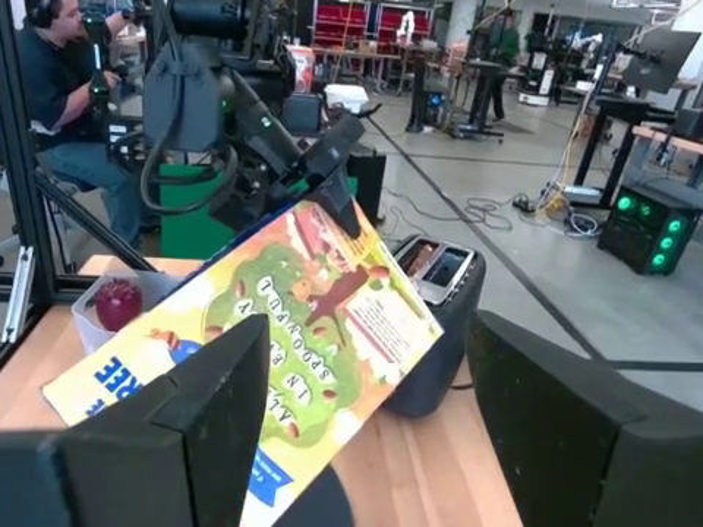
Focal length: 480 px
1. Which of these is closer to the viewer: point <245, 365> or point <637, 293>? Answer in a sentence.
That would be point <245, 365>.
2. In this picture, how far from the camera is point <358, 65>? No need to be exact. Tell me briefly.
Roughly 18 ft.
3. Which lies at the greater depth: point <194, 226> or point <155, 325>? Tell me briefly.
Probably point <194, 226>.
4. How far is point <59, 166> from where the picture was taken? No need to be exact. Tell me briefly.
Somewhere near 7 ft.
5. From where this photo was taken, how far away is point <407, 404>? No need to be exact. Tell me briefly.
Maybe 2 ft.
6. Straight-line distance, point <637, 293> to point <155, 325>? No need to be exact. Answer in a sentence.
My estimate is 11 ft.
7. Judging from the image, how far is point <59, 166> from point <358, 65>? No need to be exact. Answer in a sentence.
My estimate is 14 ft.
